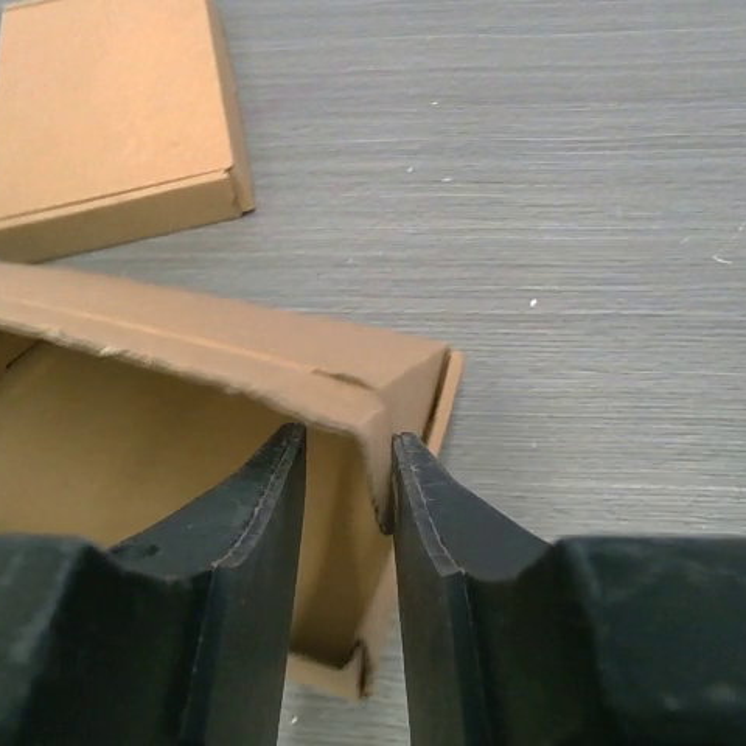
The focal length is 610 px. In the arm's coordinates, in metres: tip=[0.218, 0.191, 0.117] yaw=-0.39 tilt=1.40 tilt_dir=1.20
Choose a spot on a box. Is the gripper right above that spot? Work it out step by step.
Box: at (80, 403)
Spot straight below the gripper: (345, 445)
Error right in the image ≈ -0.134 m
Error up in the image ≈ 0.066 m
Image right, in the arm's axes = (cos(yaw), sin(yaw)) = (cos(-0.39), sin(-0.39)) = (0.925, -0.380)
Image up, in the arm's axes = (-sin(yaw), cos(yaw)) = (0.380, 0.925)
Move = error right × image right + error up × image up = -0.134 × (0.925, -0.380) + 0.066 × (0.380, 0.925) = (-0.099, 0.112) m
Goal = tip + move = (0.218, 0.191) + (-0.099, 0.112) = (0.119, 0.303) m
Distance to move = √((-0.099)² + 0.112²) = 0.149 m
Lined up (within 0.02 m)? 0.149 ≥ 0.02, so no
